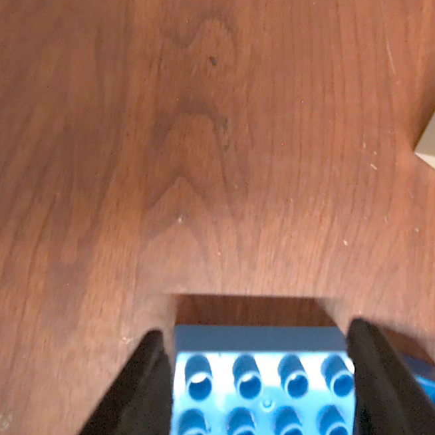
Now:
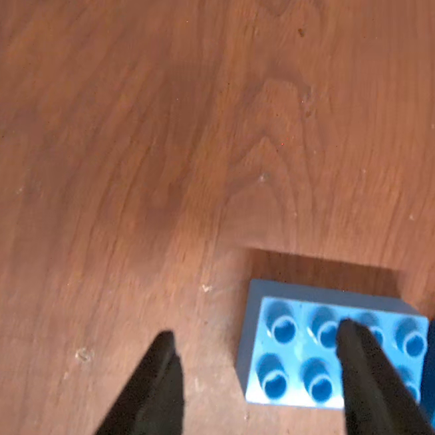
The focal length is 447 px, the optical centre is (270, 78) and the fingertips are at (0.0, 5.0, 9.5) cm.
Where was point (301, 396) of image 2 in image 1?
out of view
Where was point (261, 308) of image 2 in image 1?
[178, 364]
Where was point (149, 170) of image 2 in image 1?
[55, 225]
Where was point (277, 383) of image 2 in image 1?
out of view
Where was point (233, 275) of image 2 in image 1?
[155, 324]
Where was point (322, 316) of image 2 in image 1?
[243, 365]
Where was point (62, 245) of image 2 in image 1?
out of view
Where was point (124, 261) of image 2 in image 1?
[36, 322]
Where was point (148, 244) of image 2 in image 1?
[61, 302]
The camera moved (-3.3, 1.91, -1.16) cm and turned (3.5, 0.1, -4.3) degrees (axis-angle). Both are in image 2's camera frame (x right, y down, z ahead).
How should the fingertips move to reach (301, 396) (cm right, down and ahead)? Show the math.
Match in image 1: out of view, so can't triangulate
Depth by eye ≈ 14.6 cm
Right of the camera ≈ 1.0 cm
Down from the camera ≈ 9.7 cm
From the fingertips = (right, down, depth) - fingertips = (1.0, 9.7, 14.6) - (0.0, 5.0, 9.5) = (1.0, 4.7, 5.1) cm
Between the fingers? no
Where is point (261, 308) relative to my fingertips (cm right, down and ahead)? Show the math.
Match in image 1: (178, 364)
Lens distortion: small
With the camera's turn undone = (178, 364) rotated by (-3.5, -0.1, 4.3) degrees = (150, 396)
Parallax in x = 150 - 261 = -111 px
Pixels from centre = 150 - 270 = -120 px
Depth = (focal length × move right - pixels from centre × move ahead) / parallax = (447 × (-3.3) - (-120) × (-1.16)) / (-111) = (-1475.1 - 139.2) / (-111) = -1614.3 / (-111) = 14.5 cm
Right of the camera ≈ -0.3 cm
Down from the camera ≈ 7.1 cm
From the fingertips = (right, down, depth) - fingertips = (-0.3, 7.1, 14.5) - (0.0, 5.0, 9.5) = (-0.3, 2.1, 5.0) cm
Between the fingers? no
